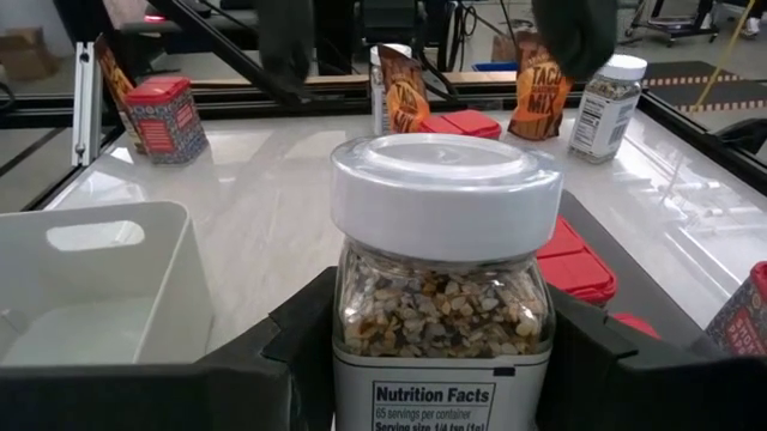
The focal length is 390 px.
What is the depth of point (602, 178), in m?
0.423
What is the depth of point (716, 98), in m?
2.902
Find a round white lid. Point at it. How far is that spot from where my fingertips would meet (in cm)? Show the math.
Where the fingertips would meet: at (425, 285), depth ≈ 10.9 cm
Round white lid: at (446, 190), depth ≈ 6.4 cm
Ahead = object depth - fingertip depth = 6.4 - 10.9 = -4.5 cm
Right of the fingertips ≈ -0.1 cm
Down from the fingertips ≈ -2.3 cm
Distance = sqrt(ahead^2 + right^2 + down^2) = sqrt((-4.5)^2 + (-0.1)^2 + (-2.3)^2) = 5.1 cm
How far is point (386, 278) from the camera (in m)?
0.074
